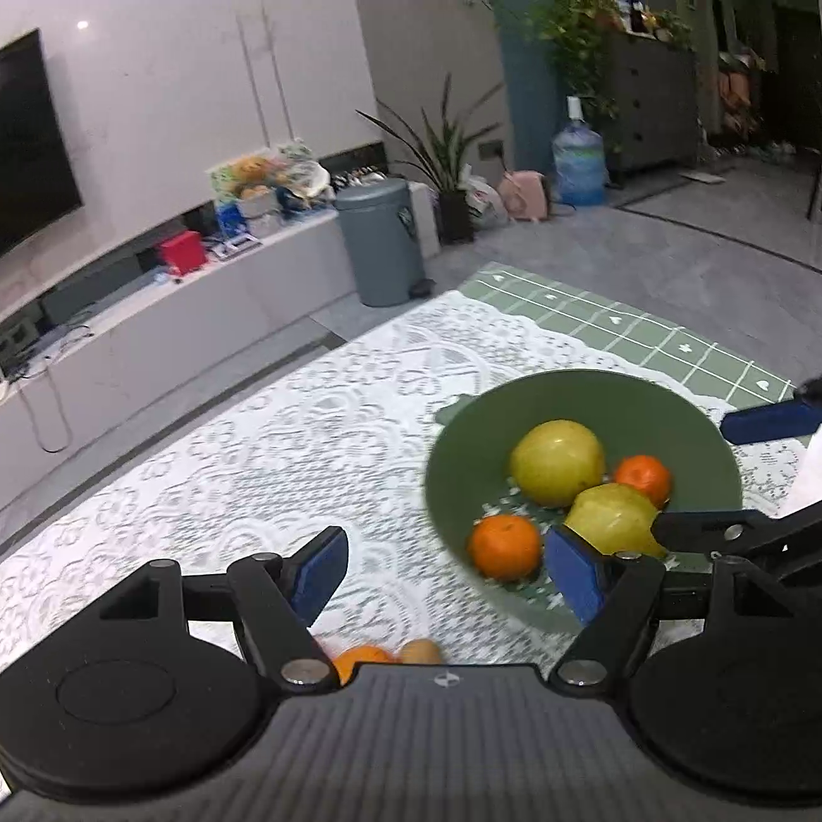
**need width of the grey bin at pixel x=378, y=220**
about 0.236 meters

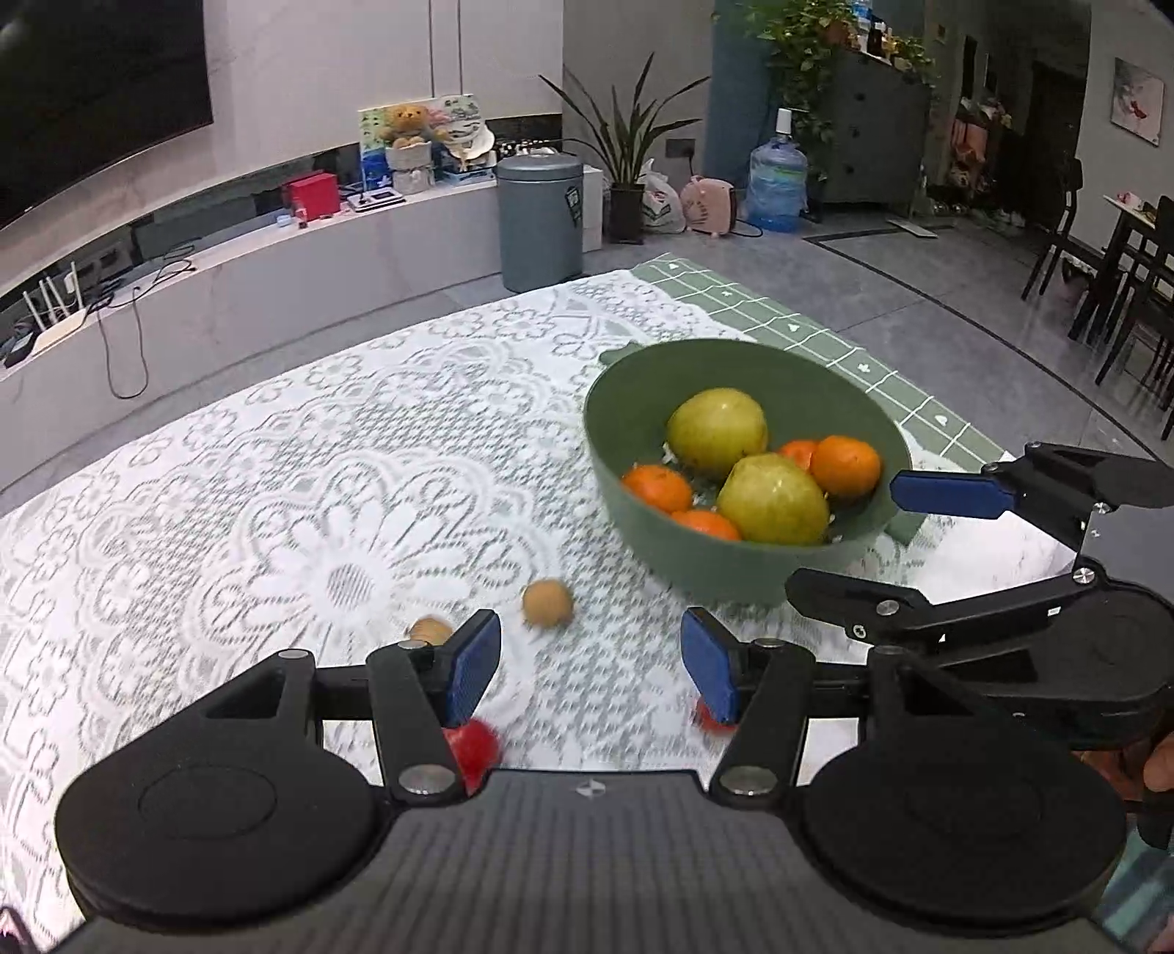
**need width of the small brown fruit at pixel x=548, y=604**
about 0.027 meters

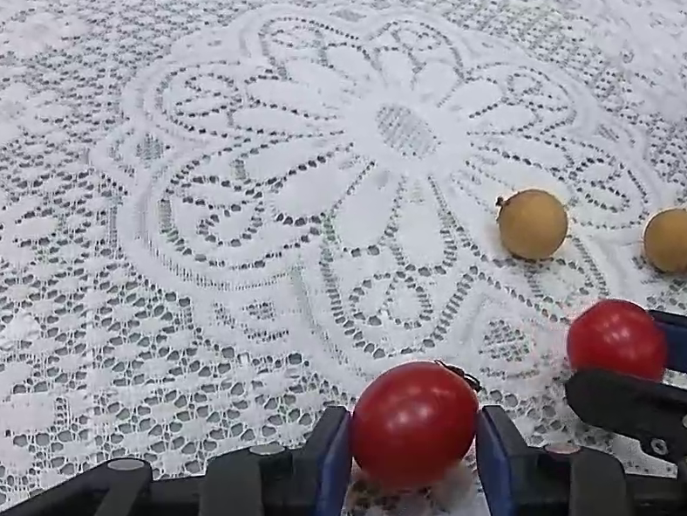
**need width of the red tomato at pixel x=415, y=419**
about 0.032 meters

